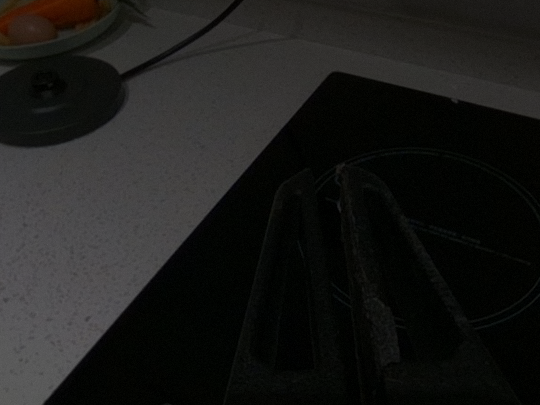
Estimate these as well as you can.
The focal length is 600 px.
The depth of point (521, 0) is 53.5 centimetres.
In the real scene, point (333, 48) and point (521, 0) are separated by 18.9 centimetres, point to point.
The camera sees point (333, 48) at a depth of 63.3 centimetres.
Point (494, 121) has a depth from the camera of 52.1 centimetres.
